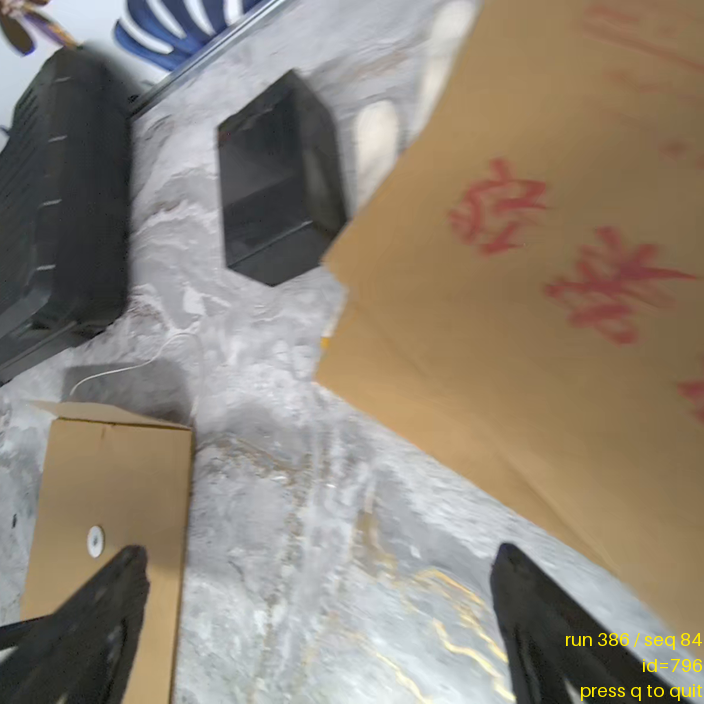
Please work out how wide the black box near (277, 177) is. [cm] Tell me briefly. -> I'd put it at 8.0 cm.
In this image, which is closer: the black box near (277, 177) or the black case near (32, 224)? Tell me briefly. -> It looks like the black box is nearer.
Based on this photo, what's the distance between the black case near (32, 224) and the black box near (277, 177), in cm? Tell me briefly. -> approx 27.3 cm
